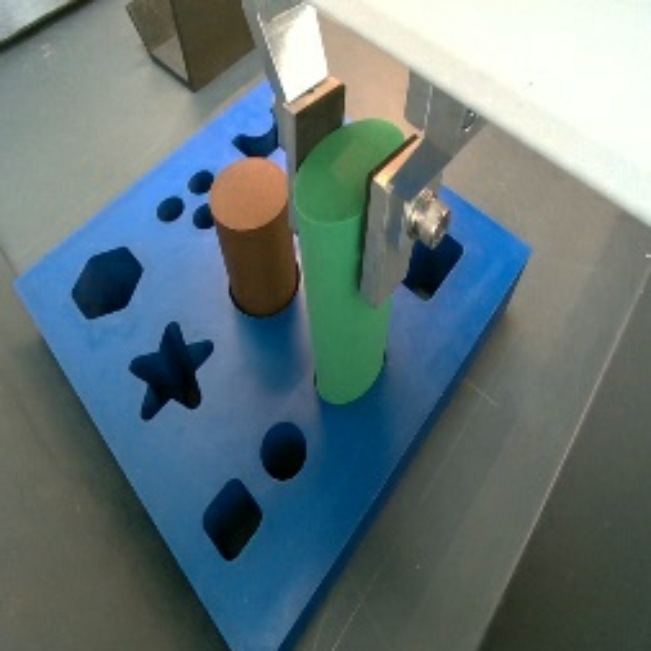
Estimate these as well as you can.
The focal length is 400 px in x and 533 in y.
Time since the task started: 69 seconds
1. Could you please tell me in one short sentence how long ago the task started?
The task started 69 seconds ago.
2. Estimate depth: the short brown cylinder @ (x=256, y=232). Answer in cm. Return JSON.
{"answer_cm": 19.3}
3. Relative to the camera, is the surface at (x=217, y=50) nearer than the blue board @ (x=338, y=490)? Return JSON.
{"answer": false}
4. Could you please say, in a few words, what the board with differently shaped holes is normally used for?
Fitting pegs into matching holes
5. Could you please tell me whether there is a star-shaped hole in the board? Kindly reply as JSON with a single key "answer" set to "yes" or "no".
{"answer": "yes"}
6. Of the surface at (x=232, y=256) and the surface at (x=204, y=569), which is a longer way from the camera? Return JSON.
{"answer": "surface at (x=232, y=256)"}
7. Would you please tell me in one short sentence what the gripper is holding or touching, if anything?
The gripper is holding a green cylinder.
